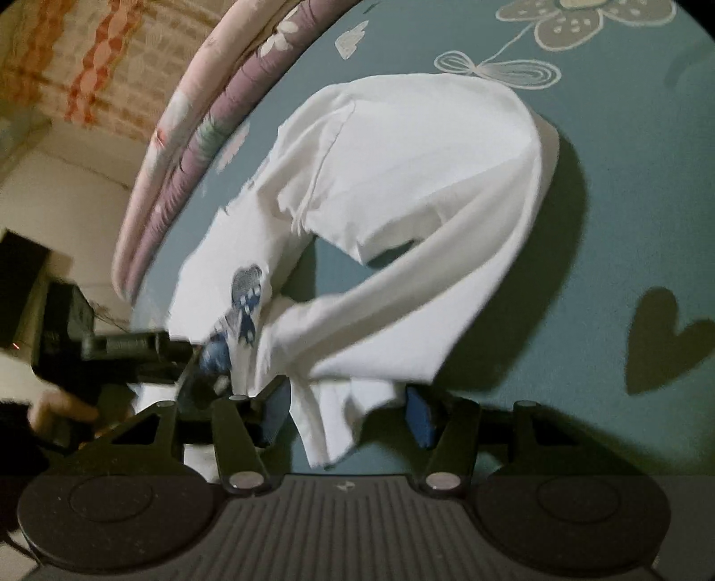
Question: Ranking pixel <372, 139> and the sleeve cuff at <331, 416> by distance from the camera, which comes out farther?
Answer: Pixel <372, 139>.

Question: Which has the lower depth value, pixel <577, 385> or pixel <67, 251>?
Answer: Pixel <577, 385>.

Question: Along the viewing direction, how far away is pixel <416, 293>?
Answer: 12.9 centimeters.

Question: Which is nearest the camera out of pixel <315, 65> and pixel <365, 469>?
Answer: Pixel <365, 469>.

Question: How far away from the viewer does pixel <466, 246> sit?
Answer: 11.8 centimeters.

